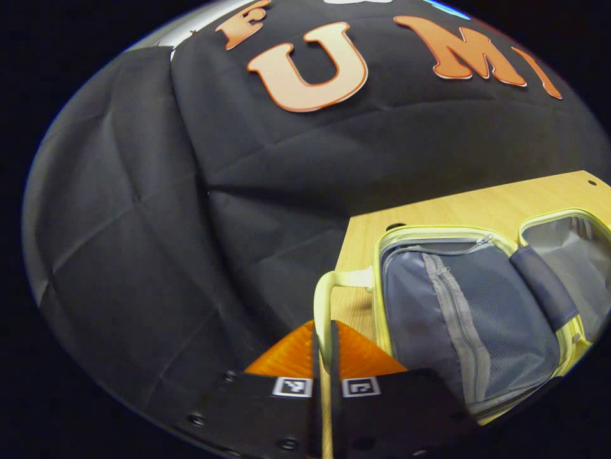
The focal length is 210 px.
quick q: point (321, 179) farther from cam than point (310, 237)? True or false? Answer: false
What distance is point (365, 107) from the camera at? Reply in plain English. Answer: Close to 426 millimeters.
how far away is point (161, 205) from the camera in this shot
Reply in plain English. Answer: I'd say 475 millimeters.
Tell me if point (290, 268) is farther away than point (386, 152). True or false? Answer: true
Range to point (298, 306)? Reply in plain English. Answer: Somewhere near 738 millimeters.
